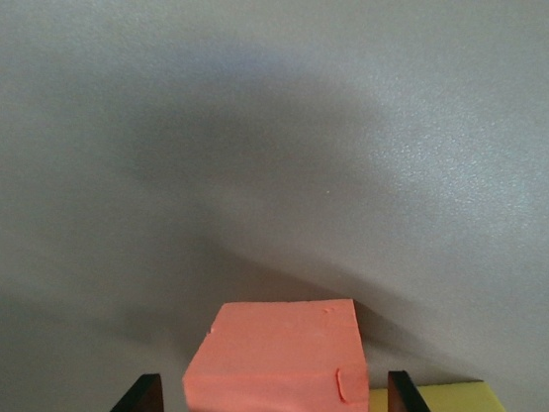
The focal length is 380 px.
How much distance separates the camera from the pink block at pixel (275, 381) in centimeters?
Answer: 12.3 cm
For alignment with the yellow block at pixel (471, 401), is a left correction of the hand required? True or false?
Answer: false
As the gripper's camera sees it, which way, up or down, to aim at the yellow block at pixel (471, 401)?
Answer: down
